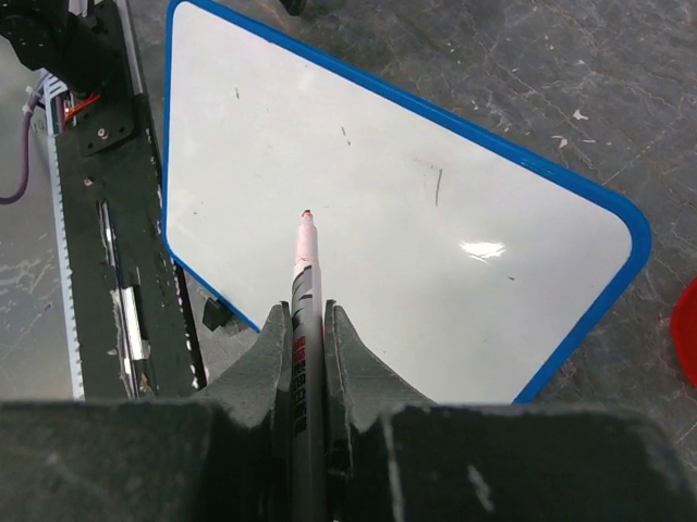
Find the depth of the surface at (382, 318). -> Approx. 26.4 cm.
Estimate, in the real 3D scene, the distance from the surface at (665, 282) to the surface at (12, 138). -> Approx. 65.2 cm.
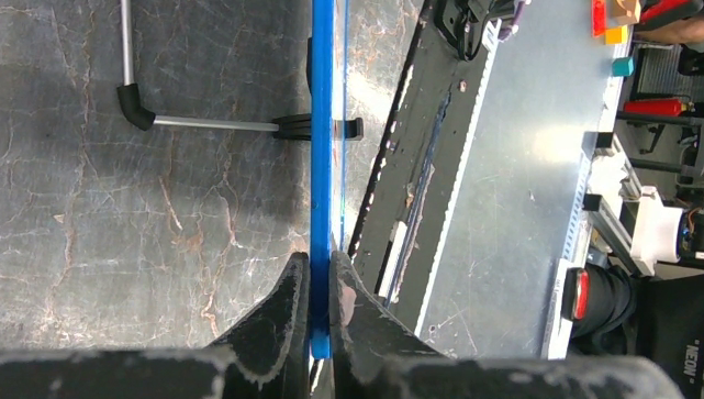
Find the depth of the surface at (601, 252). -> Approx. 101.0 cm.
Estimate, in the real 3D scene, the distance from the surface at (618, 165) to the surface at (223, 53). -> Approx. 76.2 cm.
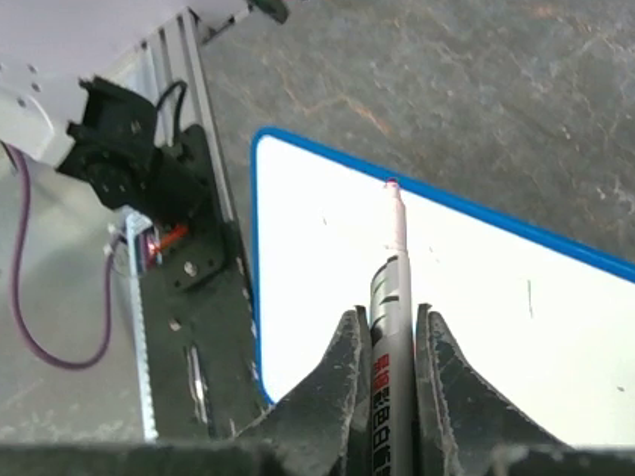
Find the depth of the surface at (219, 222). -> Approx. 63.4 cm.
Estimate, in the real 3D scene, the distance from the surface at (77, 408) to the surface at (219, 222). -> Approx. 21.5 cm.
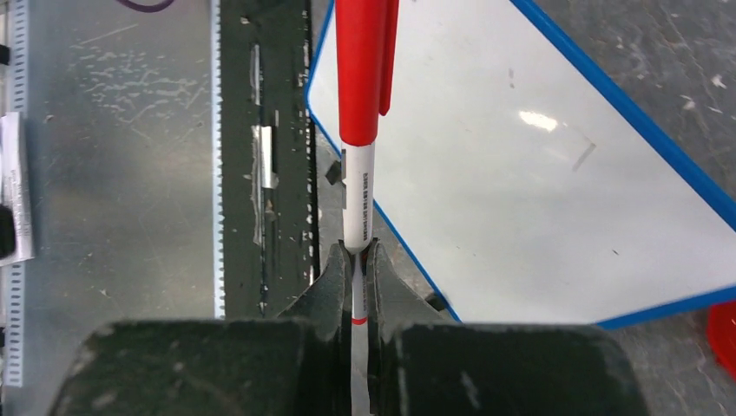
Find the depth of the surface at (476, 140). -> Approx. 23.5 cm.
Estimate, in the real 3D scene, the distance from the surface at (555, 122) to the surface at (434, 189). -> Approx. 10.2 cm.
